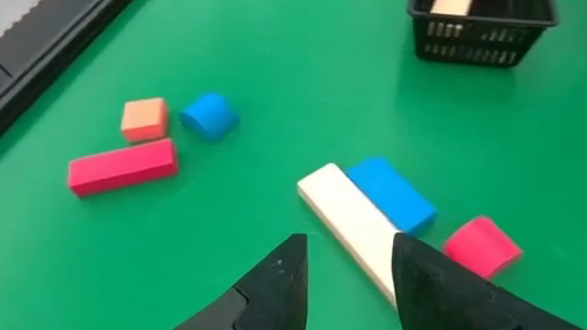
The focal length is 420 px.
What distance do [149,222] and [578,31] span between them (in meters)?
0.405

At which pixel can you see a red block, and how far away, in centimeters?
[482, 247], 23.4 centimeters

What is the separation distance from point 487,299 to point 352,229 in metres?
0.188

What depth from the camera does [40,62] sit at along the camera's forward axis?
39.6 centimetres

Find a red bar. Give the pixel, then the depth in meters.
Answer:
(122, 166), 0.307 meters

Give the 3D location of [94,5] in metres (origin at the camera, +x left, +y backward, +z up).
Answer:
(0.206, -0.449, 0.165)

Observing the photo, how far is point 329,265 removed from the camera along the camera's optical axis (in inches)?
10.17

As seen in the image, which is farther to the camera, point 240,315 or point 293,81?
point 293,81

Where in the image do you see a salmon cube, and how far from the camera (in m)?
[144, 117], 0.336 m

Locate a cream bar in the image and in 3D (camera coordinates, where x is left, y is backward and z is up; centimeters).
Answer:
(347, 224), at (-3.4, -25.7, -3.7)

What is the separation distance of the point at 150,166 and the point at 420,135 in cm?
20.2

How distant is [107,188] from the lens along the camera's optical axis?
0.311m

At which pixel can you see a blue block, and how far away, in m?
(392, 193), 0.270 m

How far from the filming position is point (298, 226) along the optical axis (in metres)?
0.279

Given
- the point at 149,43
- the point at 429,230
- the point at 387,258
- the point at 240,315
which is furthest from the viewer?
the point at 149,43

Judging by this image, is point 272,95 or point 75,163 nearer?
point 75,163

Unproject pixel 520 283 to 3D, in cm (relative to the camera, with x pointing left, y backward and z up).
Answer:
(-13.5, -23.7, -7.0)

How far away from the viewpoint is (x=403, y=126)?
0.324 metres

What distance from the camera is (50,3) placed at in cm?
232.4

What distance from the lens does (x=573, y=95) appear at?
32.6 cm

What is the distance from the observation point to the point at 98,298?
261 mm

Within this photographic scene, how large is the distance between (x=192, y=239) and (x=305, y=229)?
0.076 m
